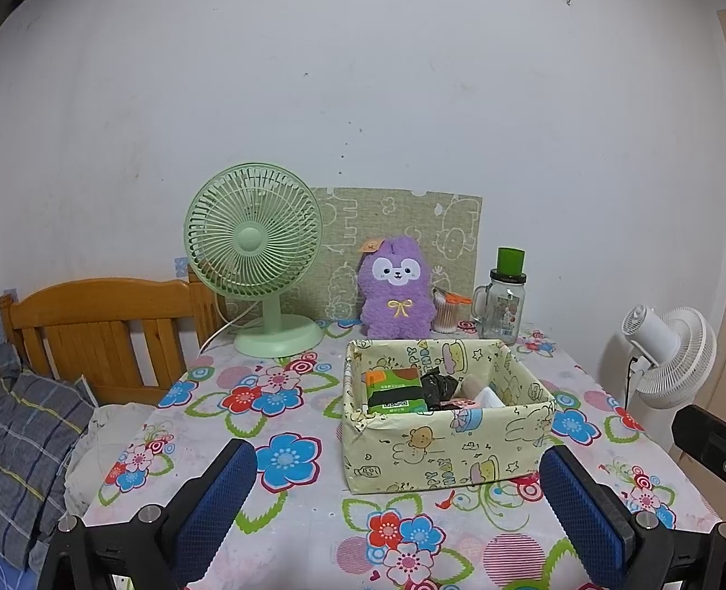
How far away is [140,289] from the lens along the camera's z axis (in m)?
0.694

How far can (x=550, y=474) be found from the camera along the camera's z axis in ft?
0.279

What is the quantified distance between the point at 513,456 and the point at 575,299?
64.2cm

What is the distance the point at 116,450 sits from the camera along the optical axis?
41.5 centimetres

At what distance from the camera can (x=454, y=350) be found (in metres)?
0.407

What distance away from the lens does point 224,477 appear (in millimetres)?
83

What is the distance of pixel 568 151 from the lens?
2.152 feet

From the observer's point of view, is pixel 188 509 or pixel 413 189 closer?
pixel 188 509

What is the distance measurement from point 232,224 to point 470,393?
402mm

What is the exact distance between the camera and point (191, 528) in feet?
0.203

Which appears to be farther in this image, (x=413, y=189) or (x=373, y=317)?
(x=413, y=189)

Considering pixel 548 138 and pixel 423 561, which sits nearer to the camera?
pixel 423 561

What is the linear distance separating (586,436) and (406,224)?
531 millimetres

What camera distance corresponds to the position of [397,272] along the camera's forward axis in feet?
2.112

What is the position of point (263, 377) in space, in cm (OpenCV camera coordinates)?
(-16.0, 12.6, 51.3)

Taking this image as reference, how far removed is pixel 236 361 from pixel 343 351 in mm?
195

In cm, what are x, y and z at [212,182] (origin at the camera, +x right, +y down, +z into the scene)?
(-22.5, -17.3, 45.6)
